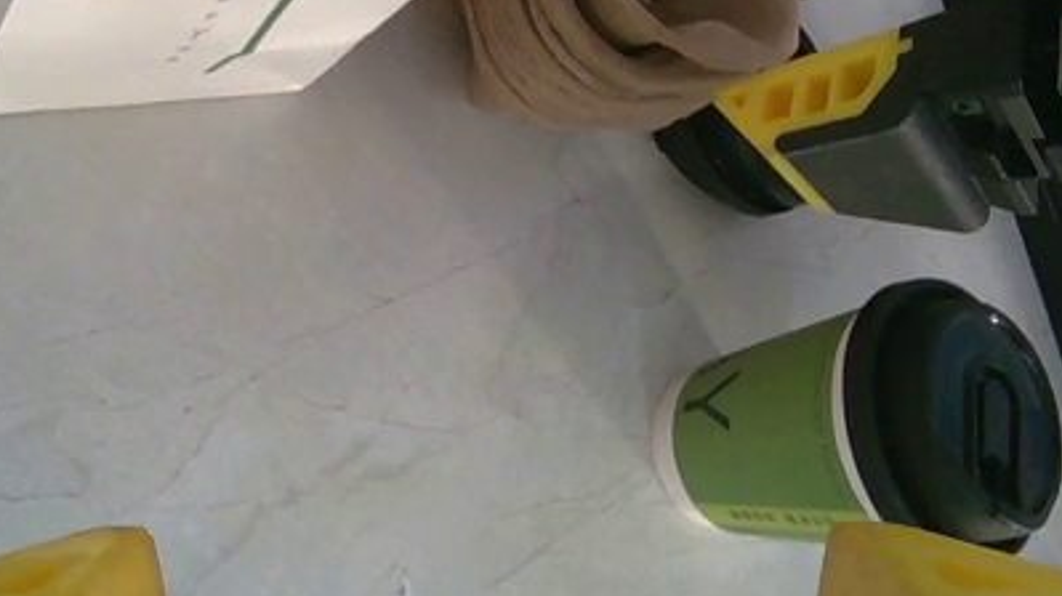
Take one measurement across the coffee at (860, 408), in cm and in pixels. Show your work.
True span ≈ 12.8 cm
Edges: (667, 403), (1058, 415)
Apparent span = √((1058 − 667)² + (415 − 403)²) = 391 px
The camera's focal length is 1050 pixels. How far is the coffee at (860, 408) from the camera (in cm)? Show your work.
Depth = focal length × true span / apparent span = 1050 × 12.8 / 391 = 34.4 cm
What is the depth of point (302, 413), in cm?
32.5
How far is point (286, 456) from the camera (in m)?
0.318
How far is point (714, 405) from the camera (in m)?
0.367
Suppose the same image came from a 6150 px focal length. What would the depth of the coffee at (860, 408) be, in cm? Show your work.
Depth = focal length × true span / apparent span = 6150 × 12.8 / 391 = 201.3 cm
